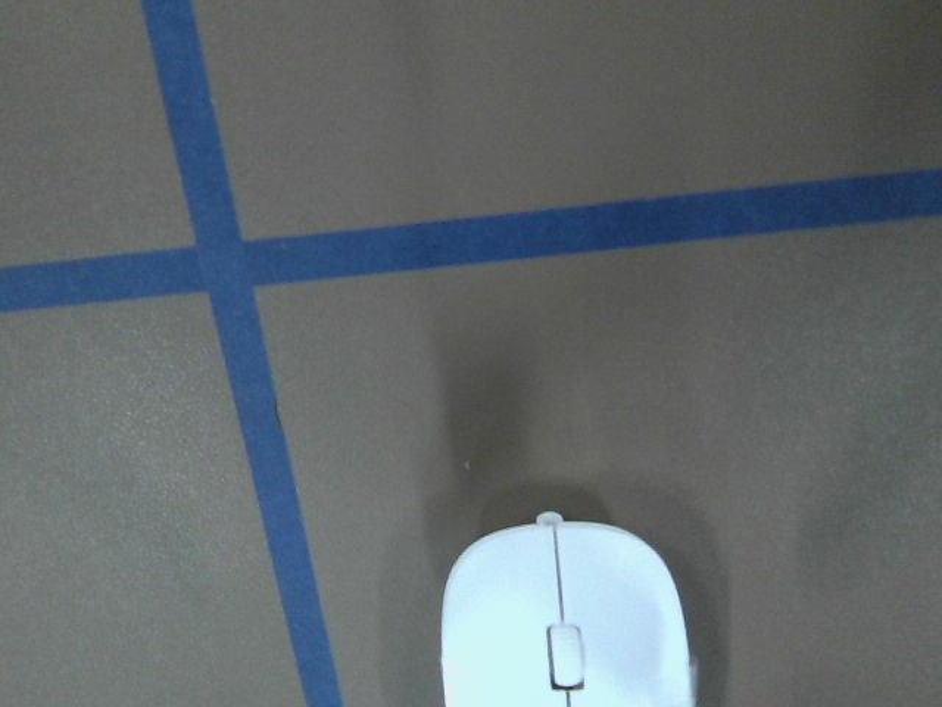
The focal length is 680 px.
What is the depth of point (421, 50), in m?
0.136
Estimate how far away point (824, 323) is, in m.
0.154
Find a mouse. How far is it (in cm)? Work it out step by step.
Position in the image: (564, 611)
Edge pixels: (442, 609), (682, 609)
Size in the image = 682 - 442 = 240 px
Physical size ~ 5.5 cm
Depth = focal length * physical size / size in the image = 680 * 5.5 / 240 = 15.6 cm
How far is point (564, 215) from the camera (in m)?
0.147
